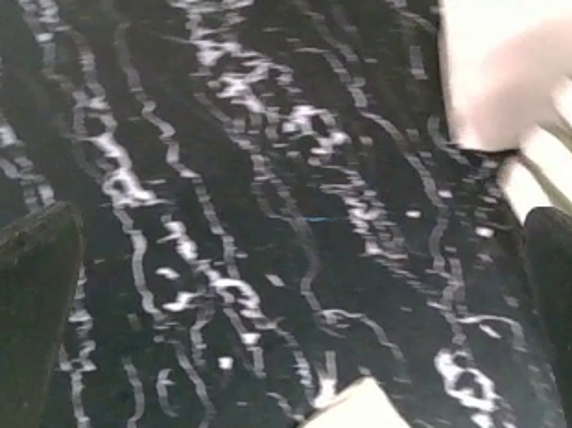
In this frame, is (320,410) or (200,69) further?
(200,69)

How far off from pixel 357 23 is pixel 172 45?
0.452 feet

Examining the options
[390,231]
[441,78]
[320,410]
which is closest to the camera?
[320,410]

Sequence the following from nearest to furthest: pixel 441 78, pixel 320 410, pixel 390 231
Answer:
pixel 320 410, pixel 390 231, pixel 441 78

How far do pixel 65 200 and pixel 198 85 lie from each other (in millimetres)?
121

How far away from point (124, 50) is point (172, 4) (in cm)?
5.1

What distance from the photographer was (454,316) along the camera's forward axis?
18.53 inches

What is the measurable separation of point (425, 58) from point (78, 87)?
0.252 metres

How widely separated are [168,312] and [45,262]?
0.343 meters

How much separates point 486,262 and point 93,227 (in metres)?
0.260

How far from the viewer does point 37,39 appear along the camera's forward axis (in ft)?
1.717

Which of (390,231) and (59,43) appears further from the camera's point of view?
(59,43)

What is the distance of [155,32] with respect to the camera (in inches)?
20.70

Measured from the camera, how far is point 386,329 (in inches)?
18.43

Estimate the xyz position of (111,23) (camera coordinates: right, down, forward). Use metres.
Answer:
(-0.129, -0.142, 0.527)

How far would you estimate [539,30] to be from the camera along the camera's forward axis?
20.29 inches

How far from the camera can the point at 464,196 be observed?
1.617 ft

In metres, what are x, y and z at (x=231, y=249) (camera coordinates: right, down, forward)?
(-0.035, 0.023, 0.482)

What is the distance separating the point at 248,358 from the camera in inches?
18.22

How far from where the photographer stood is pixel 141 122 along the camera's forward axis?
50.6cm

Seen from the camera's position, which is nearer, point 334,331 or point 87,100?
point 334,331

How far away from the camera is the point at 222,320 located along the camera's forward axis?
18.45 inches

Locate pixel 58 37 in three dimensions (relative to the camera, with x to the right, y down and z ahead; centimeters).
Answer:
(-16.7, -12.9, 52.4)
